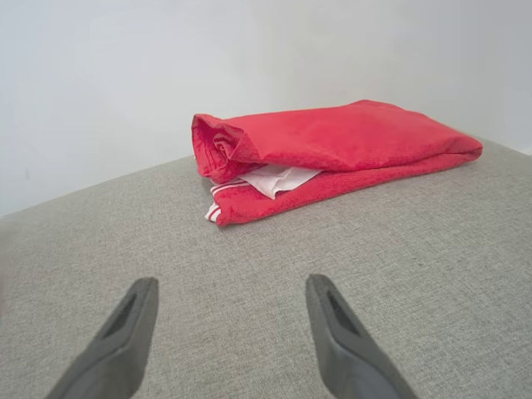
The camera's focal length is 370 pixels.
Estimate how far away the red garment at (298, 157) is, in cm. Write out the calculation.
True span ~ 21.3 cm
Edge pixels: (199, 172), (463, 134)
Span in the image = sqrt((463 - 199)**2 + (172 - 134)**2) = 267 px
Depth = focal length * true span / span in the image = 370 * 21.3 / 267 = 29.5 cm
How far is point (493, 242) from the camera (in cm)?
21.5
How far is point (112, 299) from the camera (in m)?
0.235
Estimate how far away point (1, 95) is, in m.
0.485
